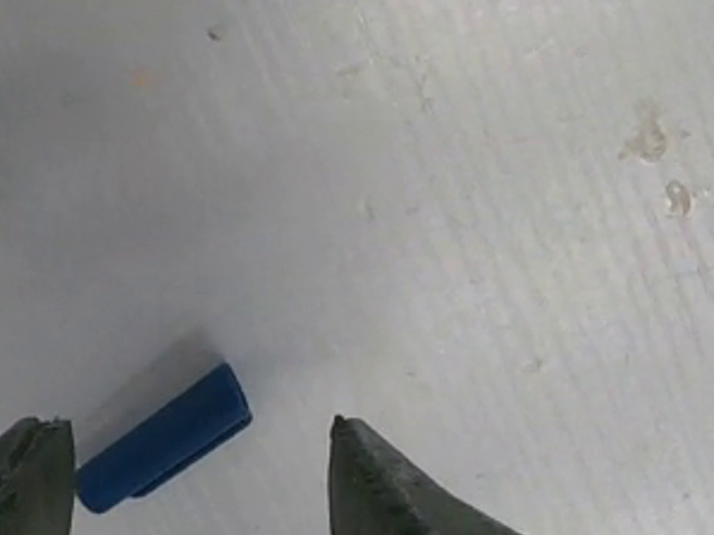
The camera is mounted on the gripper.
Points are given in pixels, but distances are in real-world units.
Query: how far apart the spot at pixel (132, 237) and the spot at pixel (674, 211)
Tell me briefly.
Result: Roughly 10.3 cm.
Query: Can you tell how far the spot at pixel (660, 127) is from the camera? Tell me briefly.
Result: Roughly 18.4 cm.
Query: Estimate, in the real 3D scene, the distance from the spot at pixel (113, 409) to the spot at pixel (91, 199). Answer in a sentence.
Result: They're about 4.4 cm apart.
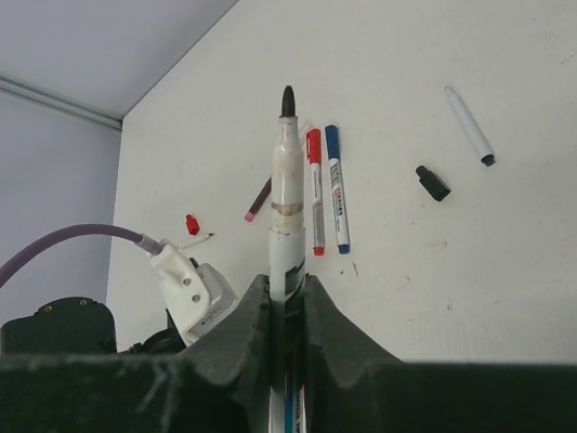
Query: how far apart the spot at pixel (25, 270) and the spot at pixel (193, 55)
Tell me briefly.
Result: Roughly 51.8 cm.
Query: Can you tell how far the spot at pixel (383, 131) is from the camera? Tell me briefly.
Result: Roughly 40.5 cm.
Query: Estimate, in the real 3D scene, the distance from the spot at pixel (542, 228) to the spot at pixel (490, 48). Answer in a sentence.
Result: They're about 15.6 cm apart.
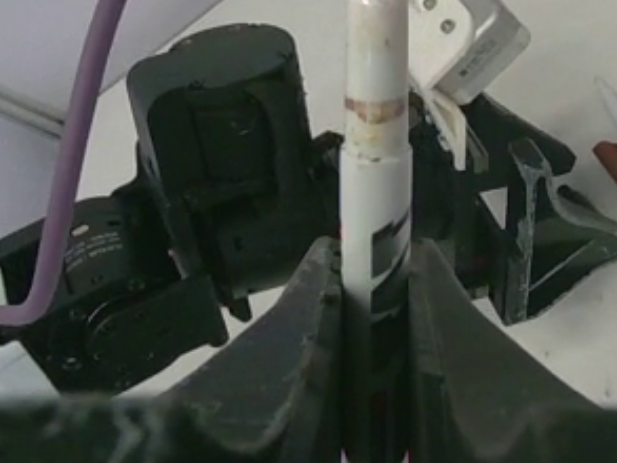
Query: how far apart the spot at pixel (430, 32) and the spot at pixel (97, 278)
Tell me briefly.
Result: Roughly 16.6 cm.
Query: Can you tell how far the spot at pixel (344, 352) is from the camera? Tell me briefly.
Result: Roughly 12.5 cm.
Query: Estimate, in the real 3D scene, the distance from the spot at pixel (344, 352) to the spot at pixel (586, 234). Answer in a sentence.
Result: They're about 29.2 cm apart.
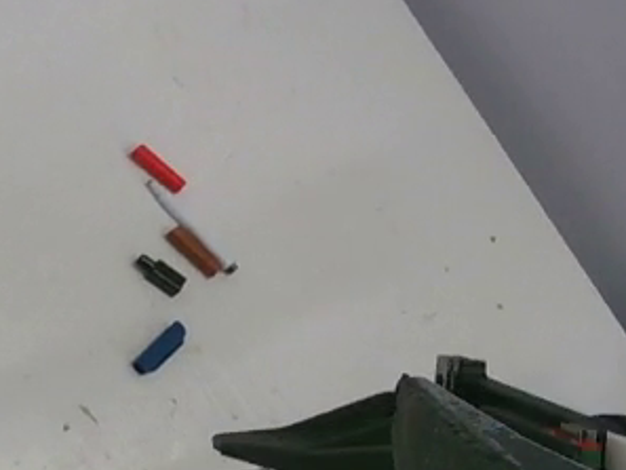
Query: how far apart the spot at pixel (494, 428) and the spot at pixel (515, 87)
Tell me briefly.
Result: Roughly 73.4 cm.
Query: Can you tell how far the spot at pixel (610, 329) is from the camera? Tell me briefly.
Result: Roughly 77.3 cm.
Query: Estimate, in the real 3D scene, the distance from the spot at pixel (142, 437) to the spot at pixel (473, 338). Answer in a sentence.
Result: They're about 30.0 cm apart.
